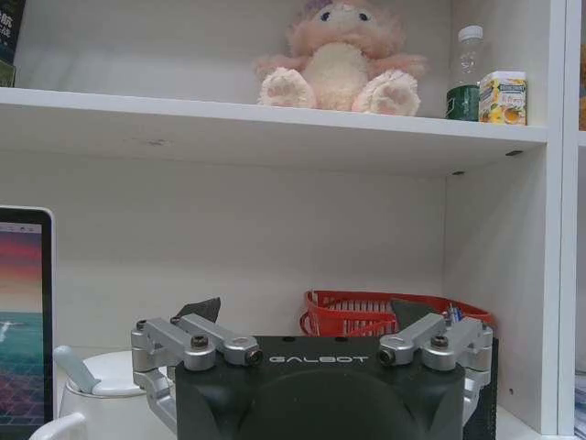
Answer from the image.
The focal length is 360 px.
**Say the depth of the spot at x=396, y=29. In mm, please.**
I'd estimate 567 millimeters.

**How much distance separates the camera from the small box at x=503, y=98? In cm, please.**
About 44.0 centimeters from the camera.

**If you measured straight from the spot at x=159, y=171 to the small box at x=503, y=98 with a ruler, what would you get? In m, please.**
I'd say 0.524 meters.

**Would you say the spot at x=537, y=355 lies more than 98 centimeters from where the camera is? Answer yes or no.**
no

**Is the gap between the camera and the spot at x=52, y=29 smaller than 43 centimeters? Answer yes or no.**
no

